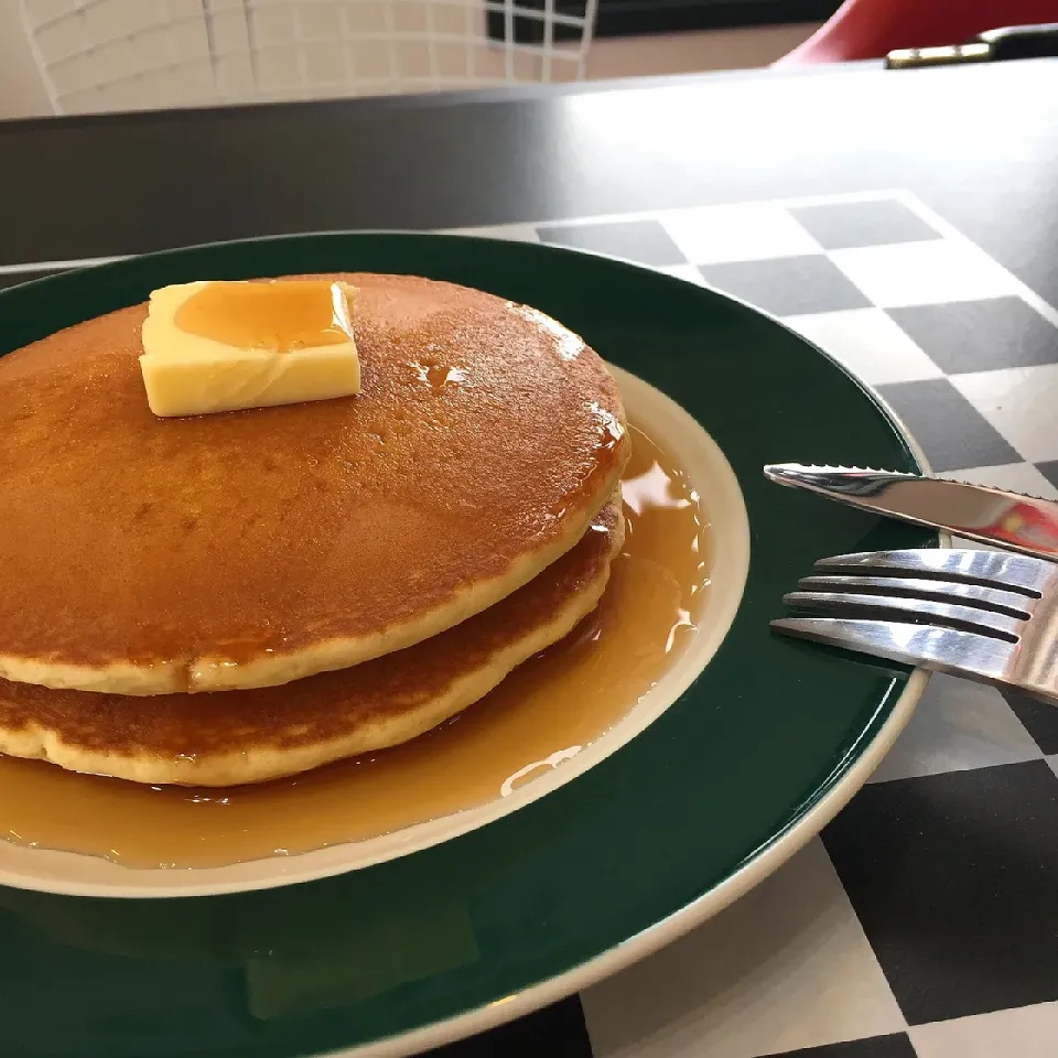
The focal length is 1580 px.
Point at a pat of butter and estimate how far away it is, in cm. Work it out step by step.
Position in the image: (248, 345)
Endpoints: (140, 358), (352, 336)
Apparent size = √((352 - 140)² + (358 - 336)²) = 213 px
Physical size ≈ 4.2 cm
Distance from the camera = focal length · physical size / apparent size = 1580 · 4.2 / 213 = 31.2 cm
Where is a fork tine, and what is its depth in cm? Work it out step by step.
Position in the image: (908, 644)
Endpoints: (772, 622), (1010, 661)
Apparent size = √((1010 - 772)² + (661 - 622)²) = 241 px
Physical size ≈ 4.2 cm
Distance from the camera = focal length · physical size / apparent size = 1580 · 4.2 / 241 = 27.5 cm
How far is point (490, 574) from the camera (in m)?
0.284
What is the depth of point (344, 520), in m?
0.288
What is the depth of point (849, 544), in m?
0.303
